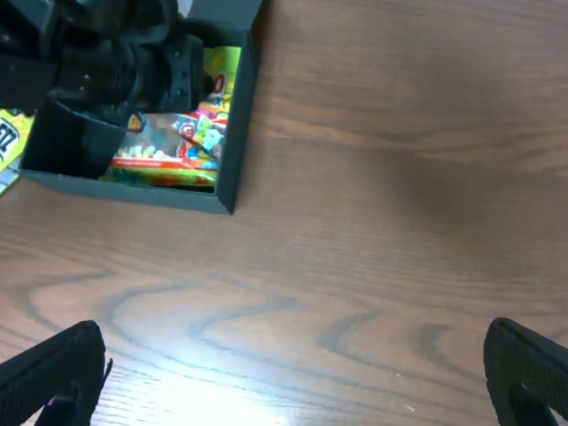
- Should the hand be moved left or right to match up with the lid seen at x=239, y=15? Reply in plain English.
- Compared with the jaws, the lid seen at x=239, y=15 is off to the left.
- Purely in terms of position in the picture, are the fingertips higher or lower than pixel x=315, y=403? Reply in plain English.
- In the picture, the fingertips appear higher than pixel x=315, y=403.
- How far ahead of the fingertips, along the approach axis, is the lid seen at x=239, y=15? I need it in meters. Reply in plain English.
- The forward offset of the lid seen at x=239, y=15 from the gripper's fingertips along the gripper's axis is 0.383 m.
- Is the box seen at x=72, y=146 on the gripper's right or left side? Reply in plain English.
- The lateral correction needed for the box seen at x=72, y=146 is to the left.
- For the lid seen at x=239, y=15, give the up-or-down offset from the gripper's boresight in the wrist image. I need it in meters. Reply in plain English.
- The vertical component of the lid seen at x=239, y=15's offset from the gripper axis, in the wrist image, is 0.085 m up.
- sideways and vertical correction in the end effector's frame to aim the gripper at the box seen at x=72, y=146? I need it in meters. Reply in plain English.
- In the end effector's frame, pointing the fingers straight at the box seen at x=72, y=146 calls for a shift of 0.250 m left and 0.051 m down.
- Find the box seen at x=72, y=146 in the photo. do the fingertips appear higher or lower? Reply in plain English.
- In the photo, the fingertips appear lower than the box seen at x=72, y=146.
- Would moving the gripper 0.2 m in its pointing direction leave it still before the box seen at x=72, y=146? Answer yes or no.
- yes
